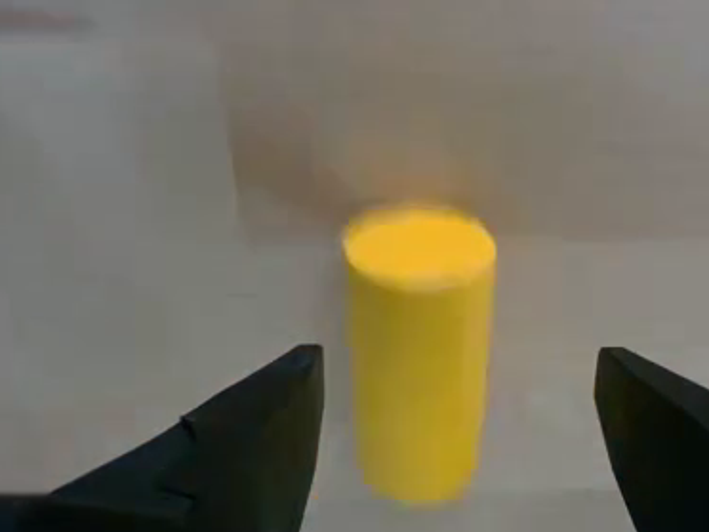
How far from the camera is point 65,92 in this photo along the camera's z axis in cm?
12.1

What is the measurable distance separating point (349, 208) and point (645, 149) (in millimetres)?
63

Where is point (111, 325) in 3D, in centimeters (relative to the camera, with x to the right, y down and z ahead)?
(-5.6, 1.4, 15.0)

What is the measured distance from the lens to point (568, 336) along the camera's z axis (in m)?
0.150

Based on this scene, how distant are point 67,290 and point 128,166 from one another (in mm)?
36

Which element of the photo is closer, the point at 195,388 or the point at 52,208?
the point at 52,208

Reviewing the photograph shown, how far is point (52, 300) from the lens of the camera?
5.78 inches

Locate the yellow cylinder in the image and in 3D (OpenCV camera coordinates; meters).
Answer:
(418, 349), at (0.012, 0.016, 0.118)

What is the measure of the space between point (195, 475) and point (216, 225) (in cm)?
7.9

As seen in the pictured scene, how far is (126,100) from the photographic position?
0.121 meters

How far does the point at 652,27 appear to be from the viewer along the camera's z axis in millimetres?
111

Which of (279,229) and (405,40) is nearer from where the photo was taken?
(405,40)

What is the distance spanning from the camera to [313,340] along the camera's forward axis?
0.152 m

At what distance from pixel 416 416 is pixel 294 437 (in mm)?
48

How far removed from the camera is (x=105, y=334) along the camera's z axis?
152mm

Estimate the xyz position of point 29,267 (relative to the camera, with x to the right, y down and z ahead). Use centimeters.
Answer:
(-7.1, 0.0, 14.2)

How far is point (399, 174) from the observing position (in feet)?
0.421
